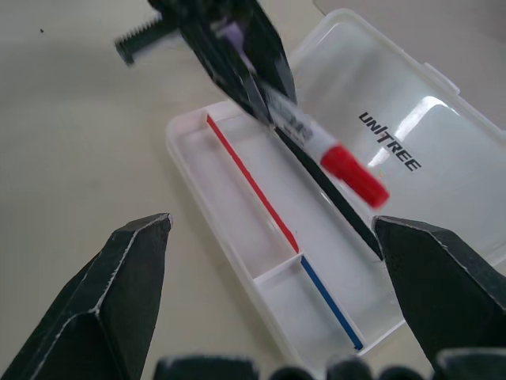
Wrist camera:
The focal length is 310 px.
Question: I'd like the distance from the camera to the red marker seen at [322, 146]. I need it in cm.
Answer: 14.3 centimetres

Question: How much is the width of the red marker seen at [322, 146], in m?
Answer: 0.013 metres

